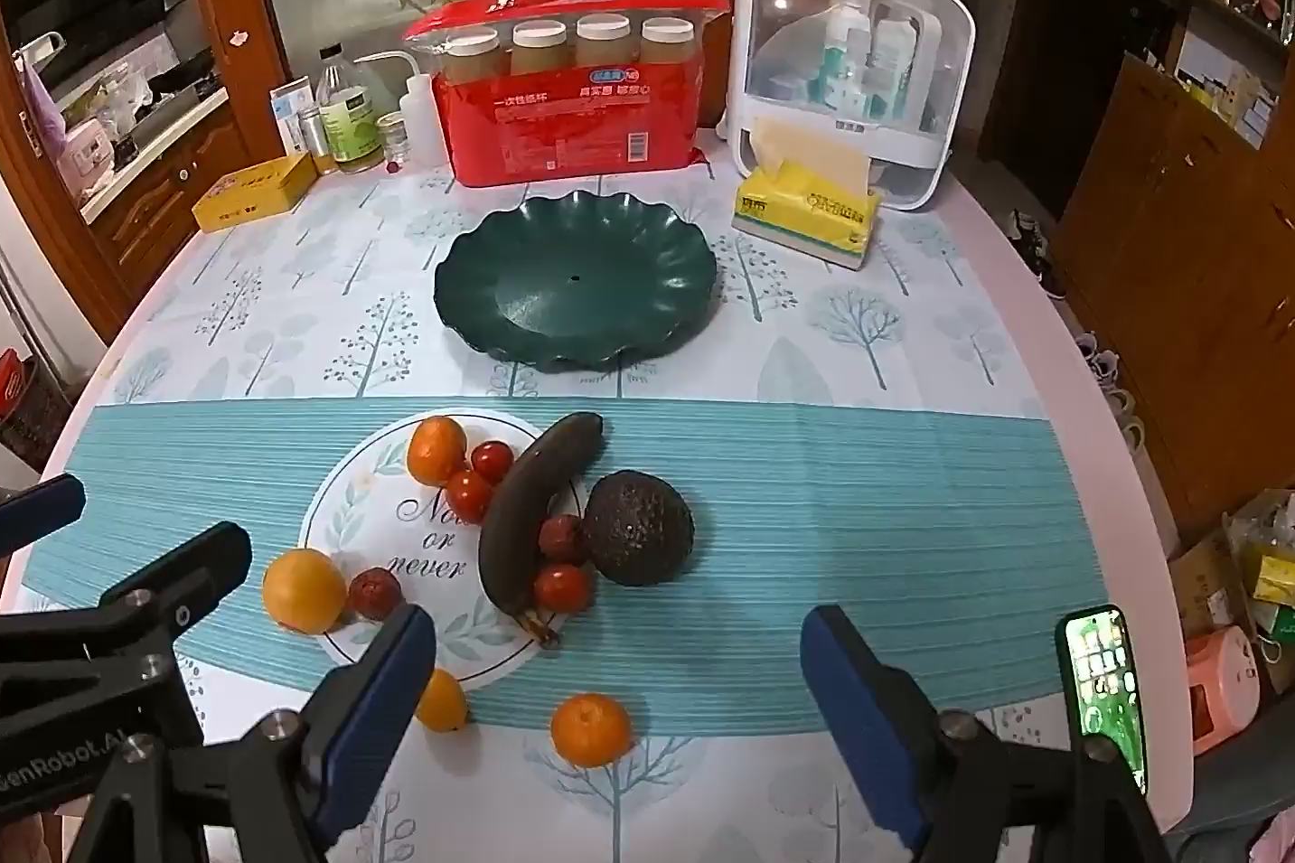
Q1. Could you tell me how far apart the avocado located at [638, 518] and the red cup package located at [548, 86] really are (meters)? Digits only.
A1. 0.456

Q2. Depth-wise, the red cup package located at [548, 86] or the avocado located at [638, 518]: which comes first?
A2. avocado

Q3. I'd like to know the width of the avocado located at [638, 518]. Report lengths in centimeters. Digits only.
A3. 5.8

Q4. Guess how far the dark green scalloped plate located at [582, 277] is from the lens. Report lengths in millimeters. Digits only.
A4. 462

